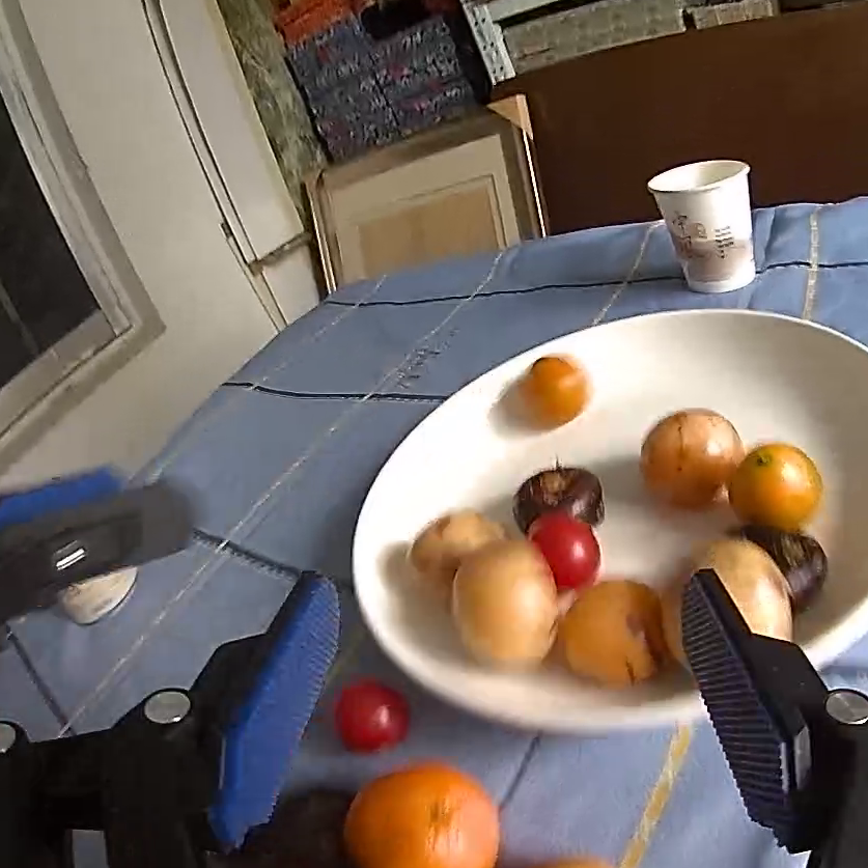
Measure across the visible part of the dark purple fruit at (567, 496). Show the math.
True size ≈ 3.9 cm
Endpoints: (513, 502), (602, 493)
Size in the image = sqrt((602 - 513)^2 + (502 - 493)^2) = 89 px
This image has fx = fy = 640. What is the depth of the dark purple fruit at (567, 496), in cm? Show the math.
Distance = focal length * true size / size in the image = 640 * 3.9 / 89 = 28.0 cm
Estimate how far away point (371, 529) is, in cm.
29.1
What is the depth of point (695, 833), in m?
0.163
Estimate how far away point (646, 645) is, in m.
0.196
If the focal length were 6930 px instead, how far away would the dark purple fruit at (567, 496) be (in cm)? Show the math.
Distance = focal length * true size / size in the image = 6930 * 3.9 / 89 = 303.7 cm
